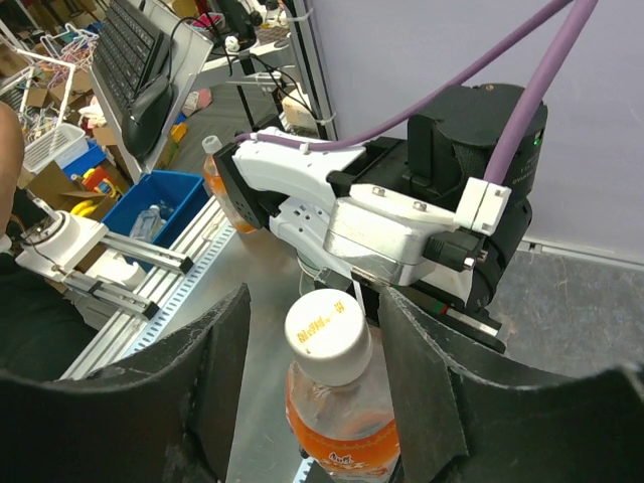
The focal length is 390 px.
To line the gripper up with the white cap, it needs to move 0.3 centimeters to the right.
